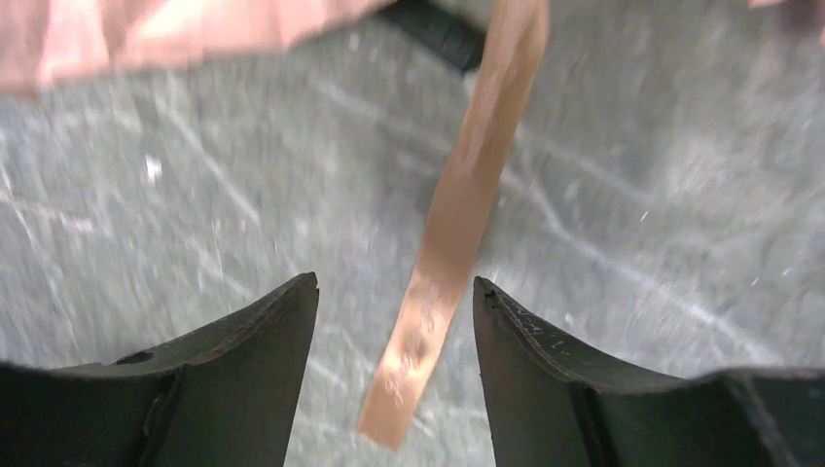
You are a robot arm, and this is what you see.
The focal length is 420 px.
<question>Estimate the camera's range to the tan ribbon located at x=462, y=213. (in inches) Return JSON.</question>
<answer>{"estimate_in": 7.5}</answer>
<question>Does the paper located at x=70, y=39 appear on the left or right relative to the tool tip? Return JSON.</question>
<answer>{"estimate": "left"}</answer>
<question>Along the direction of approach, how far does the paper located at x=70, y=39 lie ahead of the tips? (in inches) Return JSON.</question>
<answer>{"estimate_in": 2.2}</answer>
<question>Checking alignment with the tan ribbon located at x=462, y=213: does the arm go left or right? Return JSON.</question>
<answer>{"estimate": "right"}</answer>
